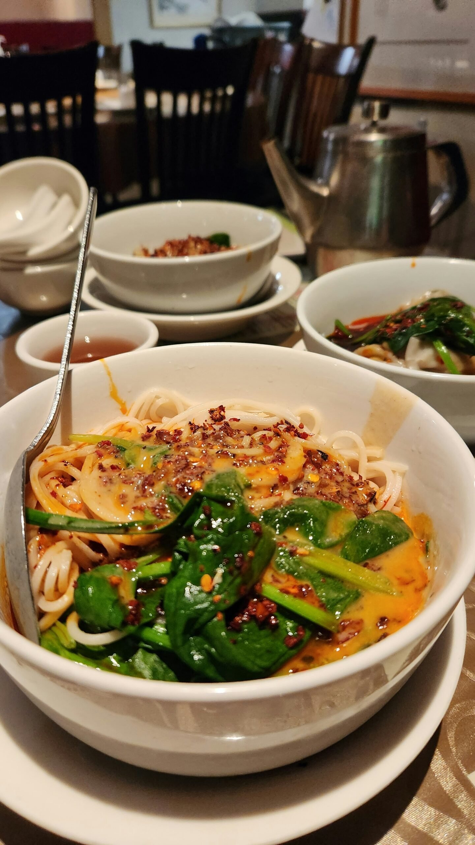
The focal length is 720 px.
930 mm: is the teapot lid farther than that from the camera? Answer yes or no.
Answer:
no
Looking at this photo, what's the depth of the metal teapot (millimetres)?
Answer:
626 mm, roughly.
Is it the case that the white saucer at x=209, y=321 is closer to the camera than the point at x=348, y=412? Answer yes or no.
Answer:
no
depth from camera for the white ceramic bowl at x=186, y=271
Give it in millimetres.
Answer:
It's about 565 mm away.
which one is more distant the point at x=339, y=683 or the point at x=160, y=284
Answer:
The point at x=160, y=284, it's more distant.
